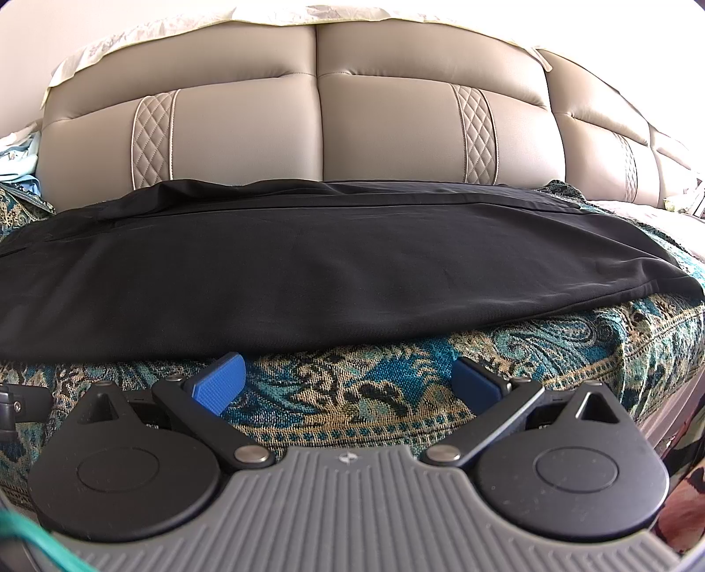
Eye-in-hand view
Question: Is the point at (146, 249) out past 0.4 meters from the camera? True or false?
Answer: false

Question: Please tell me the depth of the point at (432, 353) as seen from the camera. [m] Reply in plain English.
Answer: Its depth is about 0.167 meters.

Question: Compute the depth difference, the point at (121, 180) minus the point at (447, 297). [m] Reply in plain English.
Answer: 0.312 meters farther.

Question: Please tell me the depth of the point at (257, 145) as seen from the camera. [m] Reply in plain English.
Answer: 0.561 meters, roughly.

